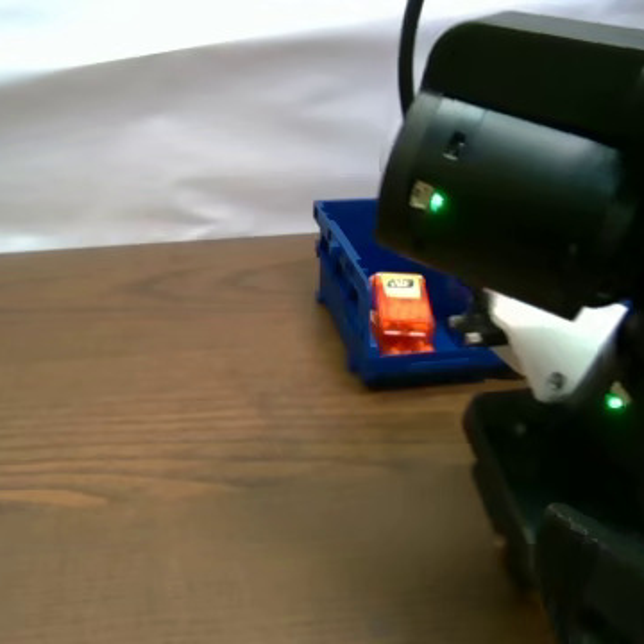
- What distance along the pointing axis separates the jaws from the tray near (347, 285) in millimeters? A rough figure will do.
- Around 321 mm forward.
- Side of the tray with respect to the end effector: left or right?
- Right, no doubt.
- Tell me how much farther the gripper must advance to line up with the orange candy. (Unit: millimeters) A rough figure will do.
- 306 mm more.
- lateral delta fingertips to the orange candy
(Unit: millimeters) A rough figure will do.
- Something like 93 mm right.
